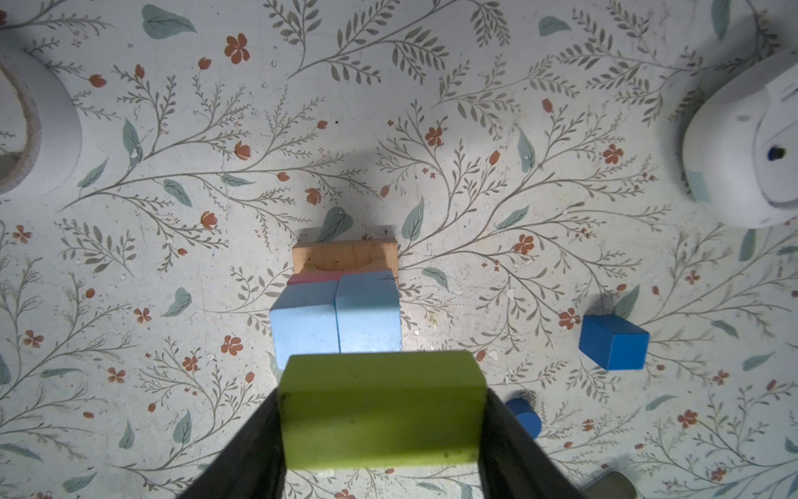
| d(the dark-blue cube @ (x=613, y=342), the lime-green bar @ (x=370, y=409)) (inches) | 8.7 |
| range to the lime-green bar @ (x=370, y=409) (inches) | 3.2 |
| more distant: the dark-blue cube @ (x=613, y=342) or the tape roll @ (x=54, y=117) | dark-blue cube |
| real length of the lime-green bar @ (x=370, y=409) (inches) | 2.3 |
